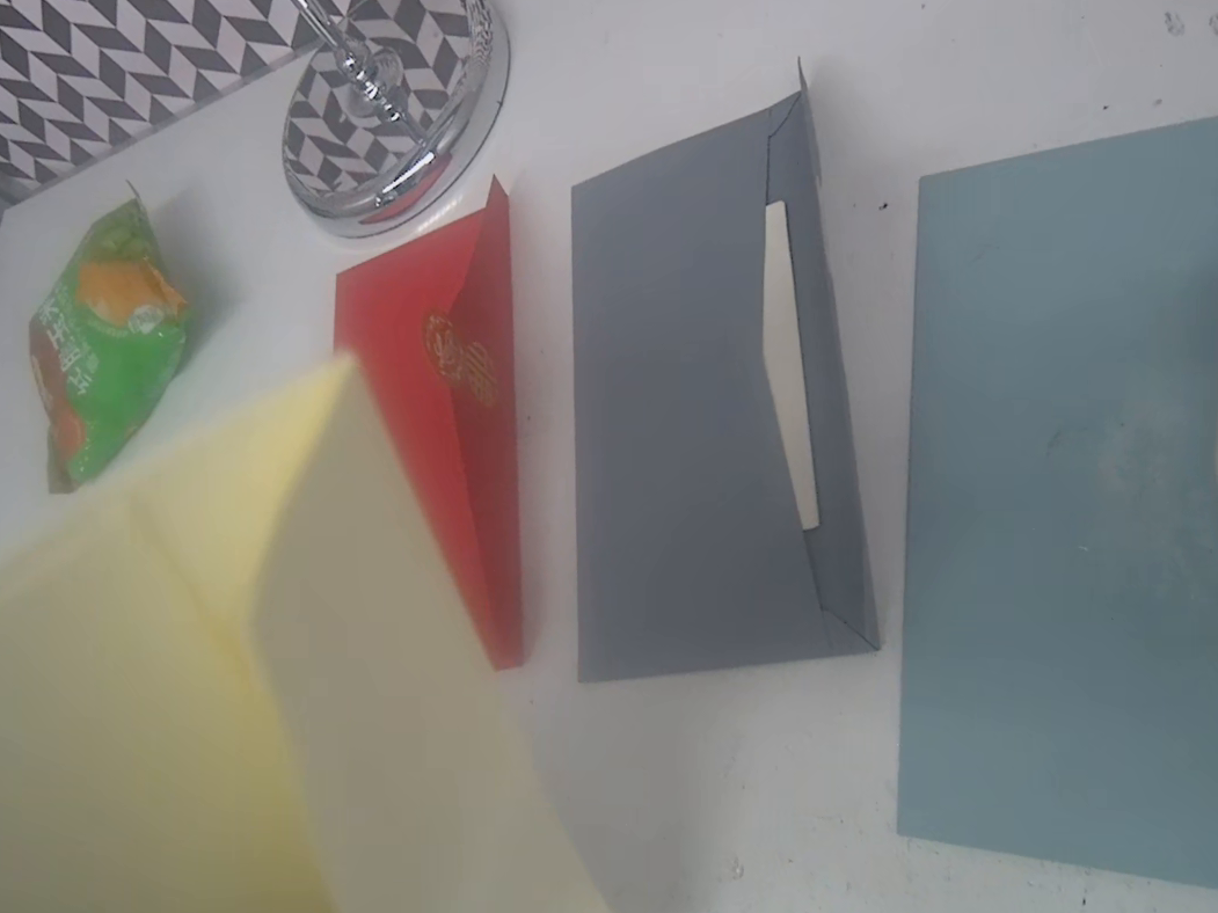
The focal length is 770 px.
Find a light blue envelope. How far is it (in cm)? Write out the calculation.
Location: (1091, 553)
Endpoints: (1111, 140), (1148, 875)
Apparent size = √((1148 - 1111)² + (875 - 140)²) = 736 px
Actual size ≈ 22.1 cm
Distance from the camera = focal length × actual size / apparent size = 770 × 22.1 / 736 = 23.1 cm
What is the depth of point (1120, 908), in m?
0.21
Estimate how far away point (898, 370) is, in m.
0.28
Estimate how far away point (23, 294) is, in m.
0.62
